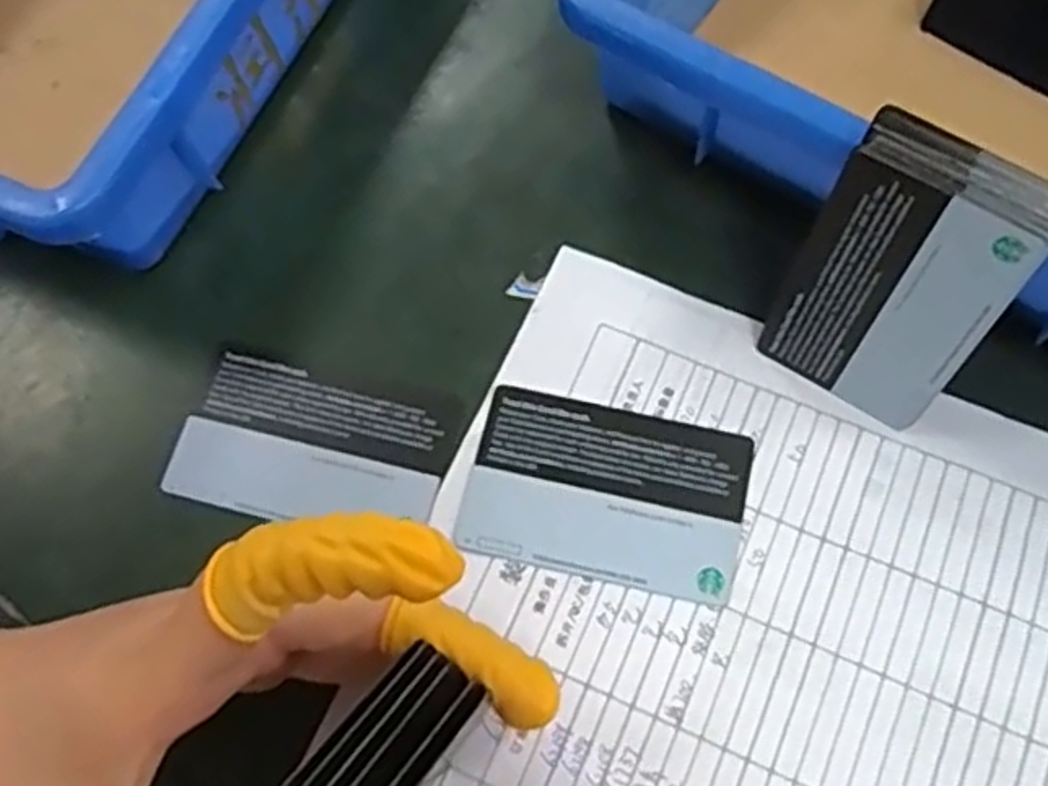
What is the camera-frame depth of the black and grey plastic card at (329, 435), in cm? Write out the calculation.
Opposite edges: (181, 427), (441, 484)
True size across the view ≈ 8.4 cm
Apparent size = √((441 - 181)² + (484 - 427)²) = 266 px
Focal length ≈ 930 px
Depth = focal length · true size / apparent size = 930 · 8.4 / 266 = 29.4 cm
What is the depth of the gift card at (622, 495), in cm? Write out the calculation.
Opposite edges: (468, 474), (742, 535)
True size across the view ≈ 8.7 cm
Apparent size = √((742 - 468)² + (535 - 474)²) = 281 px
Depth = focal length · true size / apparent size = 930 · 8.7 / 281 = 28.8 cm
